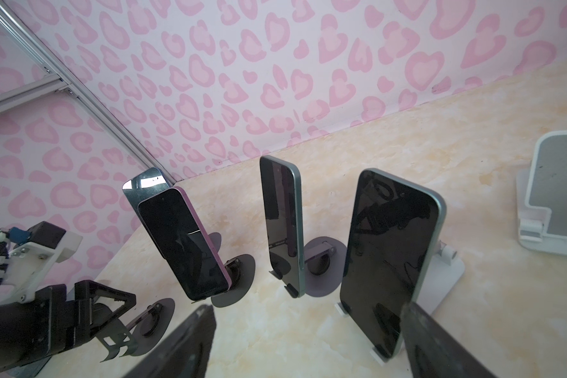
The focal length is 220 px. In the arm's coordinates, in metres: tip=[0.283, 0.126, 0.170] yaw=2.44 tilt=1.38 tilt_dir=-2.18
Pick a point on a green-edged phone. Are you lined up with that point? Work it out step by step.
Green-edged phone: pixel (390, 260)
Going straight down, the gripper lands: below the picture
Gap right in the picture ≈ 0.042 m
Gap up in the picture ≈ 0.058 m
Picture right, in the arm's axes = (cos(yaw), sin(yaw)) = (cos(2.44), sin(2.44)) = (-0.764, 0.645)
Picture up, in the arm's axes = (-sin(yaw), cos(yaw)) = (-0.645, -0.764)
Move = gap right × picture right + gap up × picture up = 0.042 × (-0.764, 0.645) + 0.058 × (-0.645, -0.764) = (-0.069, -0.017) m
Goal = tip + move = (0.283, 0.126) + (-0.069, -0.017) = (0.214, 0.109) m
Length of the move = √((-0.069)² + (-0.017)²) = 0.071 m
Lined up (within 0.02 m)? 0.071 ≥ 0.02, so no
